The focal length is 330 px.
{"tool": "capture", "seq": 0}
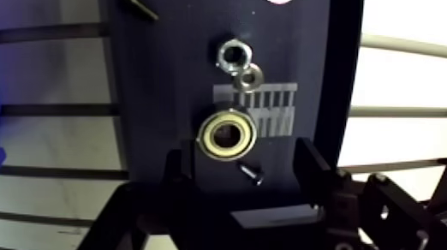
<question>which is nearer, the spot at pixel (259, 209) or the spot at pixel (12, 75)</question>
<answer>The spot at pixel (12, 75).</answer>
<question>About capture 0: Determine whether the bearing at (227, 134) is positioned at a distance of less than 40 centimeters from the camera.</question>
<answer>Yes.</answer>
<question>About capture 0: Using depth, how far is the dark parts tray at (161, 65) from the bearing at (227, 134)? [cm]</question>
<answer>Roughly 5.8 centimeters.</answer>
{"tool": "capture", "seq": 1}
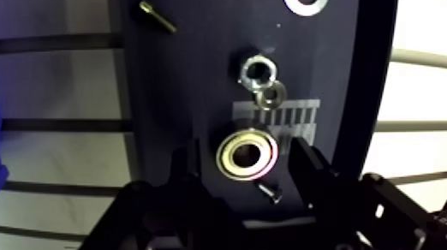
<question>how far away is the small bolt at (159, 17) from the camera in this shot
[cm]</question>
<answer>Roughly 14.2 centimeters.</answer>
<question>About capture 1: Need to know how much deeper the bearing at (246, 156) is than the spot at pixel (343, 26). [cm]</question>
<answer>Roughly 2.7 centimeters.</answer>
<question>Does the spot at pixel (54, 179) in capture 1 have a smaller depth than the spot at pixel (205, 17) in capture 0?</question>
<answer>No.</answer>
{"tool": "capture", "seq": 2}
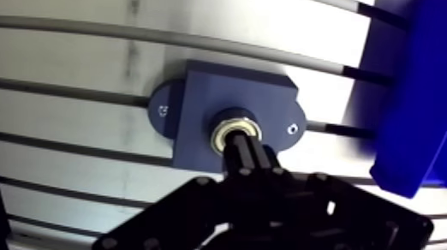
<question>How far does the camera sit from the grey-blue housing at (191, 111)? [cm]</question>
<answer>Roughly 21.4 centimeters.</answer>
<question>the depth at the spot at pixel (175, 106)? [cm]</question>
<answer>Roughly 22.5 centimeters.</answer>
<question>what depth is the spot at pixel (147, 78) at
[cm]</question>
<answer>Roughly 22.5 centimeters.</answer>
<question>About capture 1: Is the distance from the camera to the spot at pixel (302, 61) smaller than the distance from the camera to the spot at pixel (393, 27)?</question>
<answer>No.</answer>
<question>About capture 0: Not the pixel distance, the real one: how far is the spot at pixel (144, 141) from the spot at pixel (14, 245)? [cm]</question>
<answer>Roughly 17.9 centimeters.</answer>
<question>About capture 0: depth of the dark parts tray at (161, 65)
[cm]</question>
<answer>Roughly 17.6 centimeters.</answer>
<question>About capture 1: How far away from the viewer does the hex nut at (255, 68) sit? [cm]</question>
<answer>Roughly 16.3 centimeters.</answer>
